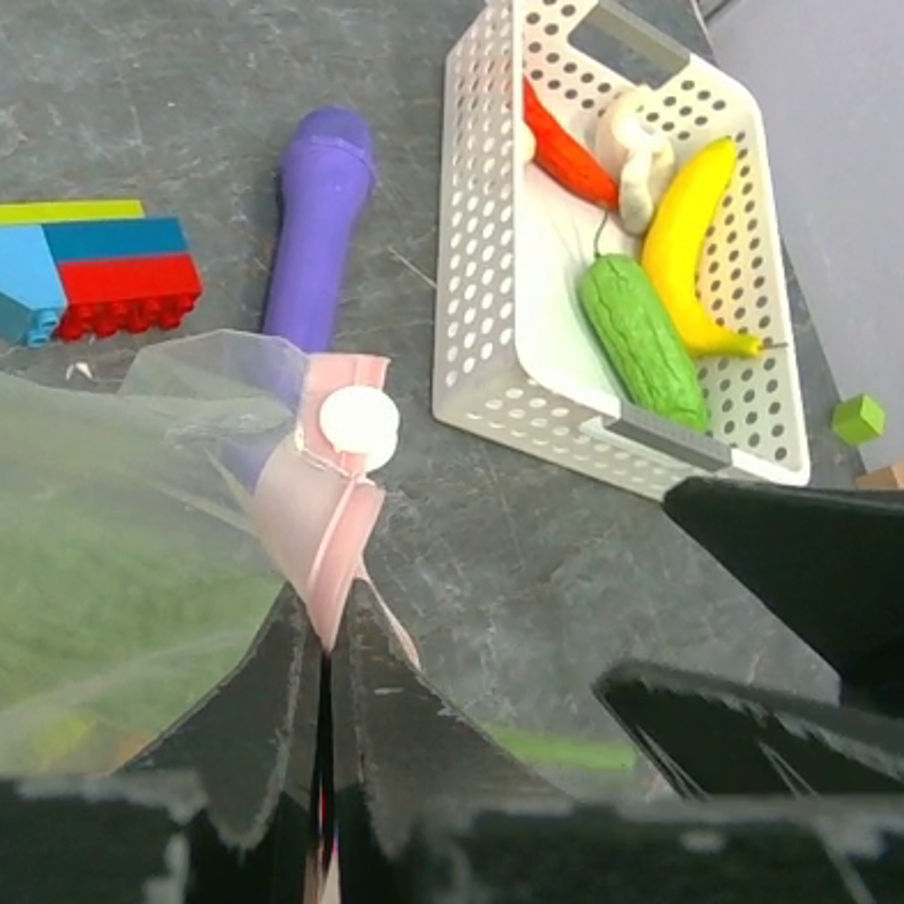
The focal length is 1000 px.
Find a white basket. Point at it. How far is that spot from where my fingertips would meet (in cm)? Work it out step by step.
Where the fingertips would meet: at (328, 606), depth ~ 14.9 cm
White basket: at (525, 387), depth ~ 47.9 cm
Forward = object depth - fingertip depth = 47.9 - 14.9 = 33.0 cm
Right of the fingertips ~ 9.0 cm
Down from the fingertips ~ -6.4 cm
Straight-line distance = sqrt(forward**2 + right**2 + down**2) = sqrt(33.0**2 + 9.0**2 + (-6.4)**2) = 34.8 cm
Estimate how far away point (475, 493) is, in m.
0.527
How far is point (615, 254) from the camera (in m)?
0.604
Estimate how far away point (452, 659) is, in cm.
48.4
